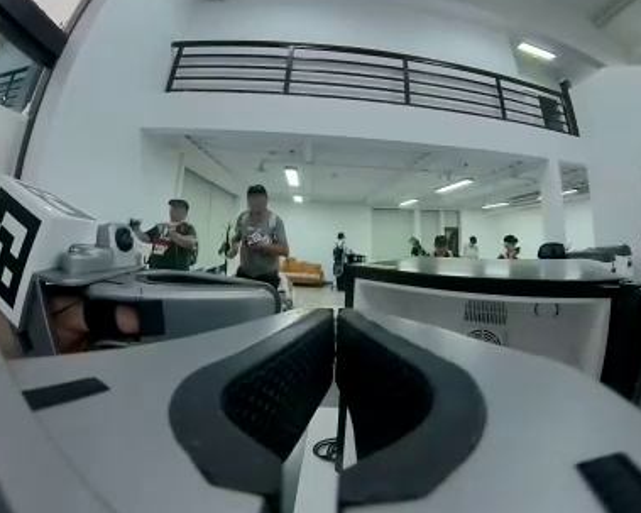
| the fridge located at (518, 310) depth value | 0.4 meters |
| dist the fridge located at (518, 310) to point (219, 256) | 5.2 meters |
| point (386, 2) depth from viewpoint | 2.3 meters |
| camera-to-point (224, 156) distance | 3.9 meters |
